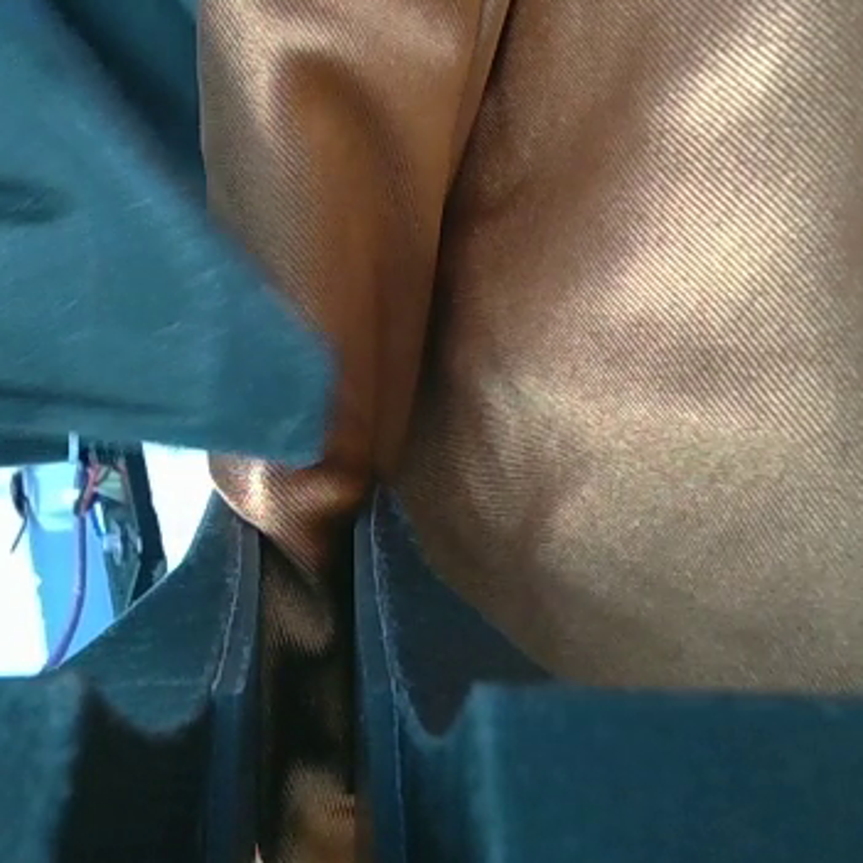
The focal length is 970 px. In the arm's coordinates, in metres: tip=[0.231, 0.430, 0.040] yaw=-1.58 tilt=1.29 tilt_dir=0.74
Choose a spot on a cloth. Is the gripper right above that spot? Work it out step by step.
Cloth: pixel (660, 119)
Where the gripper would land: (425, 496)
Offset right in the picture ≈ 0.052 m
Offset up in the picture ≈ 0.051 m
Picture right, in the arm's axes = (cos(yaw), sin(yaw)) = (cos(-1.58), sin(-1.58)) = (-0.009, -1.000)
Picture up, in the arm's axes = (-sin(yaw), cos(yaw)) = (1.000, -0.009)
Move = offset right × picture right + offset up × picture up = 0.052 × (-0.009, -1.000) + 0.051 × (1.000, -0.009) = (0.051, -0.052) m
Goal = tip + move = (0.231, 0.430) + (0.051, -0.052) = (0.282, 0.378) m
Length of the move = √(0.051² + (-0.052)²) = 0.073 m
Lined up (within 0.02 m)? 0.073 ≥ 0.02, so no
